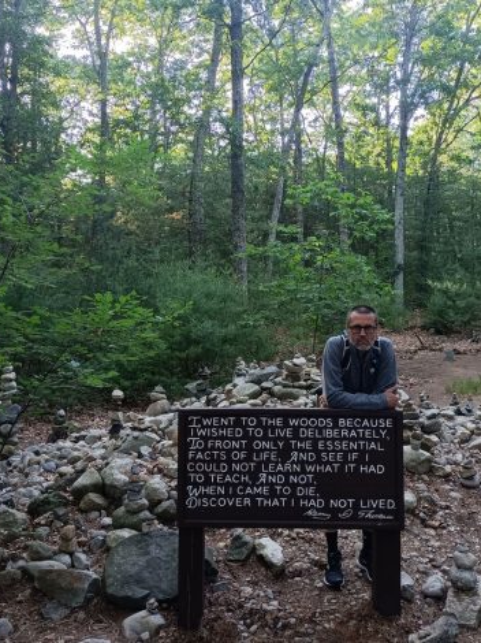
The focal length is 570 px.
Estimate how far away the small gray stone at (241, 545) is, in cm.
415.6
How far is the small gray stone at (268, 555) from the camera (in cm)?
406.6
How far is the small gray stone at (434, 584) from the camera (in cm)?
380.7
